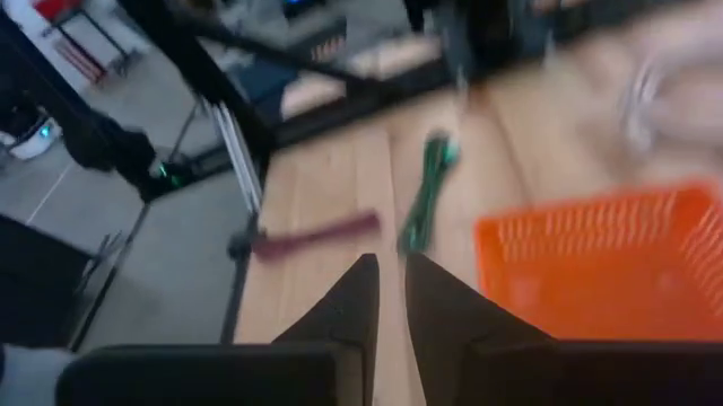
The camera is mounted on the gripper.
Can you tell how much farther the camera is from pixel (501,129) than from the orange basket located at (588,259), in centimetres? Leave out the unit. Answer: 12.9
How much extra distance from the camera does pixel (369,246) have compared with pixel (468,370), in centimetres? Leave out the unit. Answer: 33.5
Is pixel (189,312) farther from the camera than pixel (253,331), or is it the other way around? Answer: pixel (189,312)
